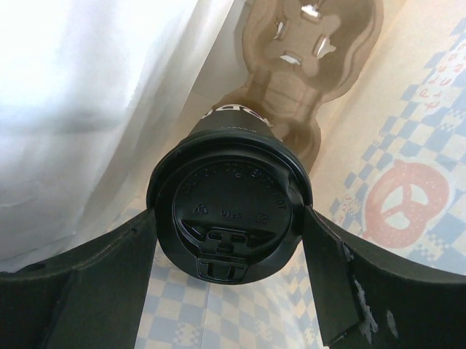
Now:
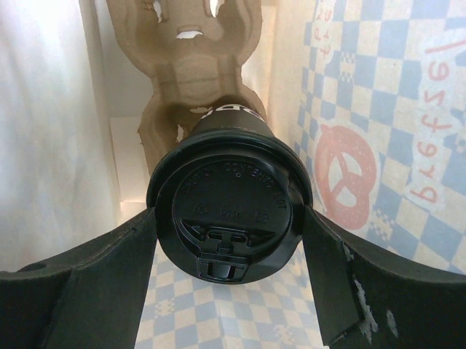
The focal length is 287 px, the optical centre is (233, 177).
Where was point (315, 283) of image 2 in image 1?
on the gripper
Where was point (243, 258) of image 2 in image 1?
moved
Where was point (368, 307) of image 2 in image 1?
on the gripper
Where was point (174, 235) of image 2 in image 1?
moved
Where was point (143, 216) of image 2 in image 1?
on the gripper
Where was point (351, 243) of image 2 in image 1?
on the gripper
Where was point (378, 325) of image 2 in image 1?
on the gripper
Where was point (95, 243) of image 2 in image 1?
on the gripper
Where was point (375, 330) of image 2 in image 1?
on the gripper
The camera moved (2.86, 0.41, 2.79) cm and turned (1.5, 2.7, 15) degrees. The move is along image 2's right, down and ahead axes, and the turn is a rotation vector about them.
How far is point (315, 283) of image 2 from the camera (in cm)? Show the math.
Match in image 1: it moves with the camera, so can't triangulate
Depth: about 12.3 cm
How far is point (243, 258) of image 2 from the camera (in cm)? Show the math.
Match in image 1: it moved, so can't triangulate
Depth: about 15.3 cm
